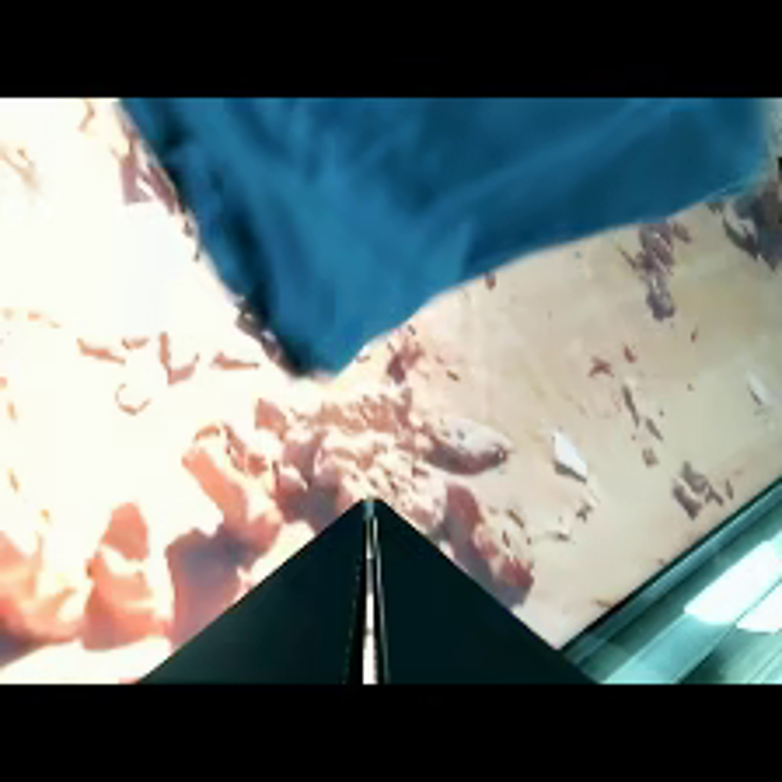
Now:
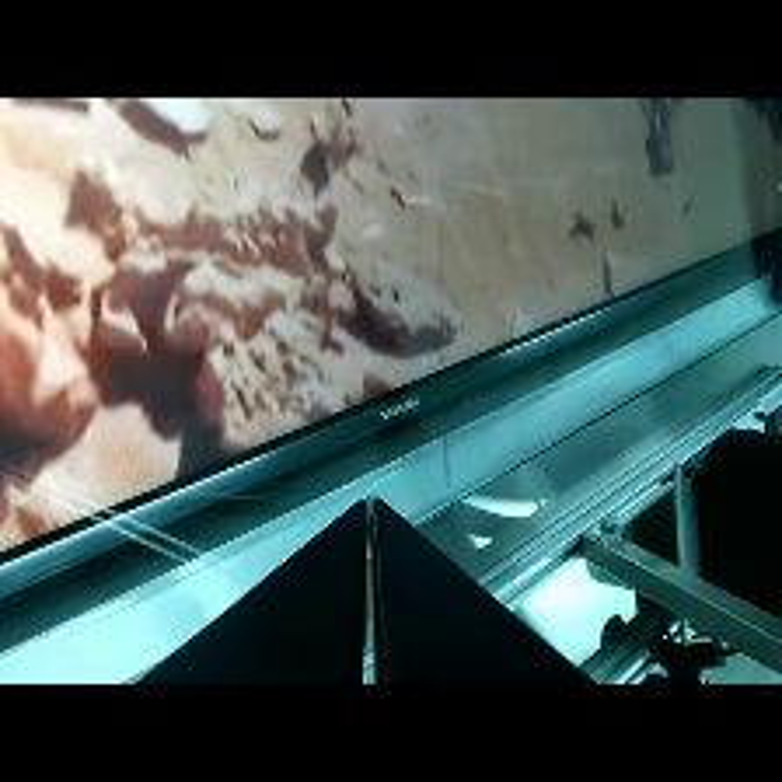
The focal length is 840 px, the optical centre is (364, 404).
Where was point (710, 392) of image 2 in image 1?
out of view
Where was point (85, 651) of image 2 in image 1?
out of view
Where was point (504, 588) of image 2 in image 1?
out of view
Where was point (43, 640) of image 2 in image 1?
out of view
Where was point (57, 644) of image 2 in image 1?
out of view
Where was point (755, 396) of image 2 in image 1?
out of view
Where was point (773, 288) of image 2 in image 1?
out of view
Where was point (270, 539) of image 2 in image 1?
out of view
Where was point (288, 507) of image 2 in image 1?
out of view
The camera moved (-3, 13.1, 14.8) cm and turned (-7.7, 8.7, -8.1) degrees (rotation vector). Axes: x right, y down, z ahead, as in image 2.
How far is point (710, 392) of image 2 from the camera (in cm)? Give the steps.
In image 1: out of view, so can't triangulate
Depth by eye: about 67.3 cm
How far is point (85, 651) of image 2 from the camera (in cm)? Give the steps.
In image 1: out of view, so can't triangulate
Depth by eye: about 32.8 cm
